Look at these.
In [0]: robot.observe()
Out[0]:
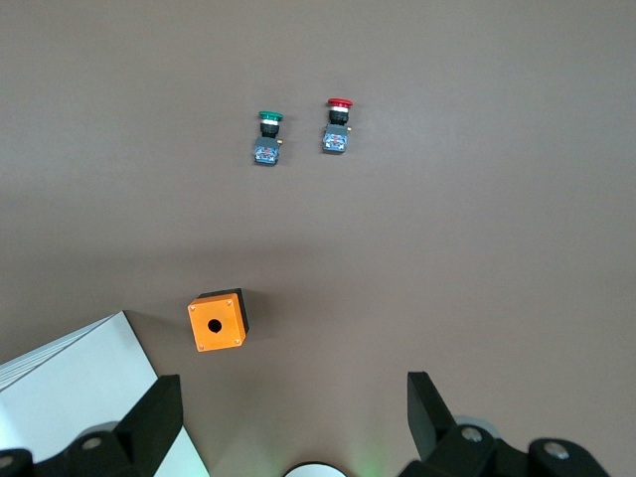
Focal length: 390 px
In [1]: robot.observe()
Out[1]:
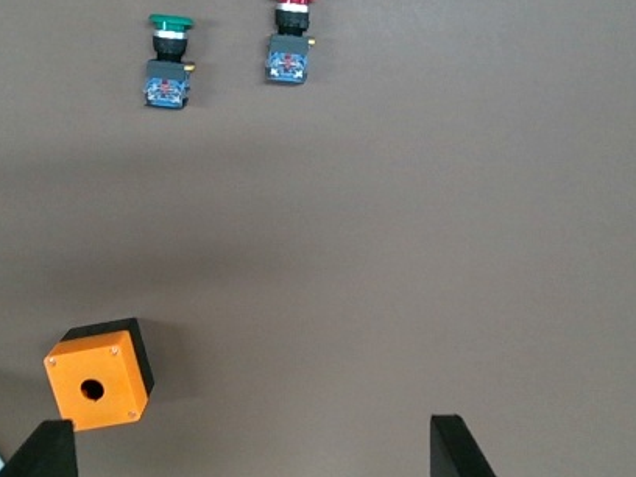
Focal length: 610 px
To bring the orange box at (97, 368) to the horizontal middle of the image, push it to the right.
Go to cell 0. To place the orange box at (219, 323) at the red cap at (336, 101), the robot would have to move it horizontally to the right in the image.
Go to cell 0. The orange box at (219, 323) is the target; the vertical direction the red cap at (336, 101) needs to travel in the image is down.
